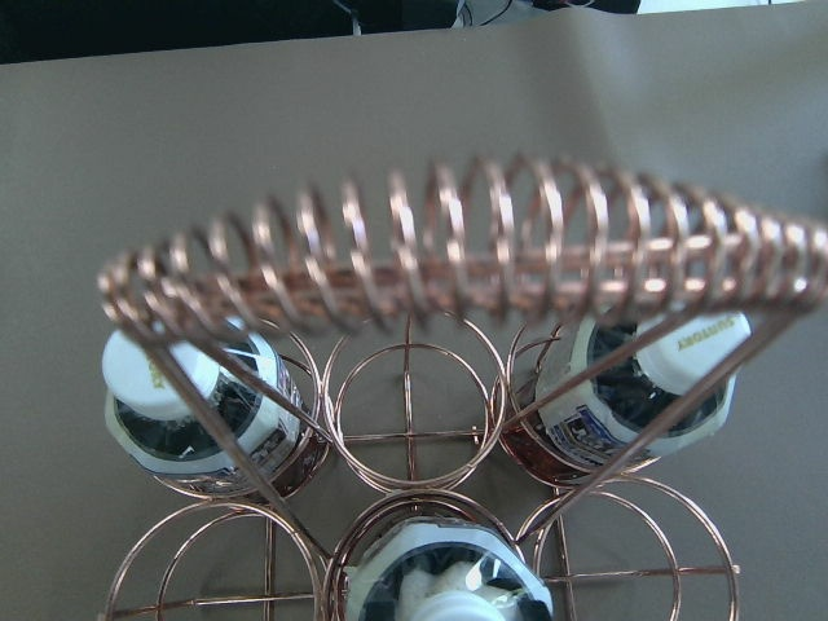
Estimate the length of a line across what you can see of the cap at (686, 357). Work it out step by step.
Actual span ~ 3.4 cm
Edge pixels: (650, 379), (746, 321)
Apparent span = sqrt((746 - 650)**2 + (379 - 321)**2) = 112 px
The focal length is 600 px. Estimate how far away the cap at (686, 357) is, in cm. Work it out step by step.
Distance = focal length * actual span / apparent span = 600 * 3.4 / 112 = 18.2 cm
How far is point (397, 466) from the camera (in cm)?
37.8
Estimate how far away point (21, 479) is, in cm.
36.6
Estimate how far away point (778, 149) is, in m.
0.479
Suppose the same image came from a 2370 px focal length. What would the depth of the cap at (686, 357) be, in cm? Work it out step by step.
Distance = focal length * actual span / apparent span = 2370 * 3.4 / 112 = 71.9 cm
